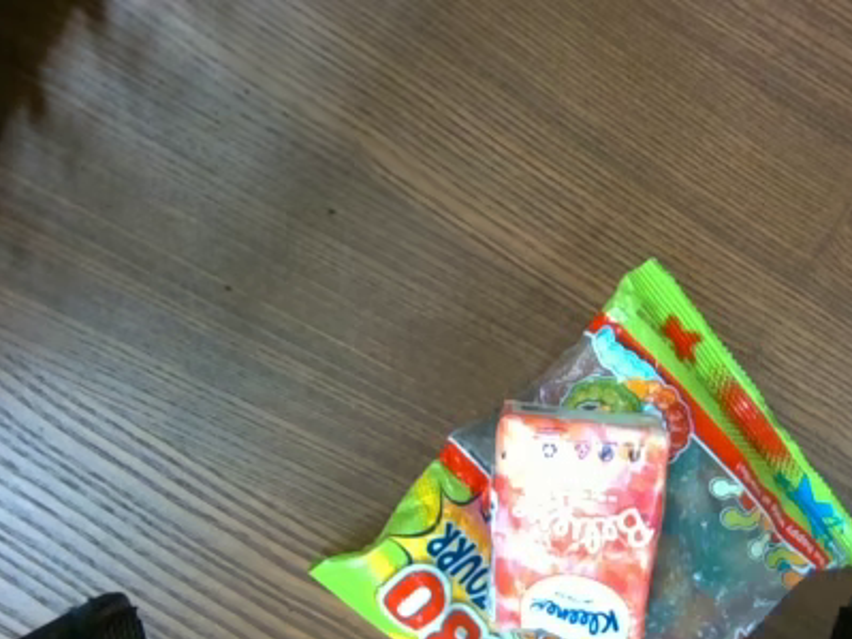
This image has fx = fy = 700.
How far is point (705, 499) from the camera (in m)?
0.24
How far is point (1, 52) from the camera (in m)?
0.23
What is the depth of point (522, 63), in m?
0.24
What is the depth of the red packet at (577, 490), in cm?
22.6
